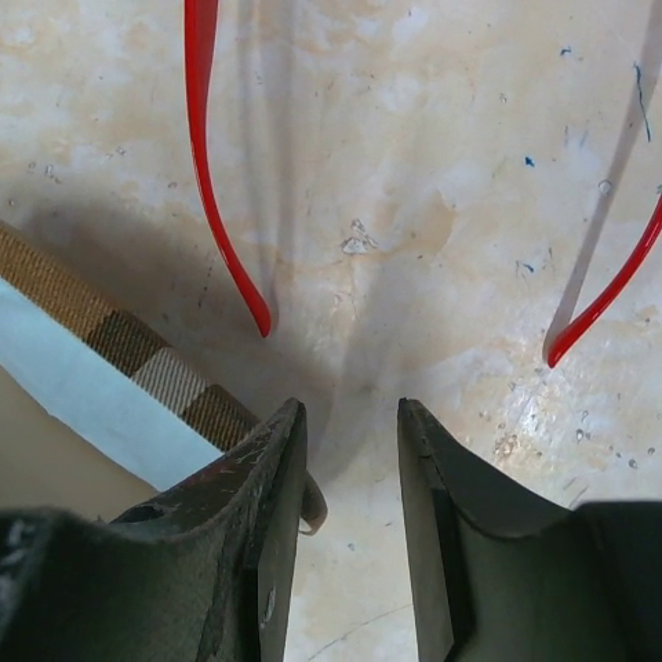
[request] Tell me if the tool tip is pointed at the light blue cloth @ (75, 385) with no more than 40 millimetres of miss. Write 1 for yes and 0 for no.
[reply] 0
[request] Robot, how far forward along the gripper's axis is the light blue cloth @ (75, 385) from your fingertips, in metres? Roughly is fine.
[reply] About 0.02 metres, forward only.
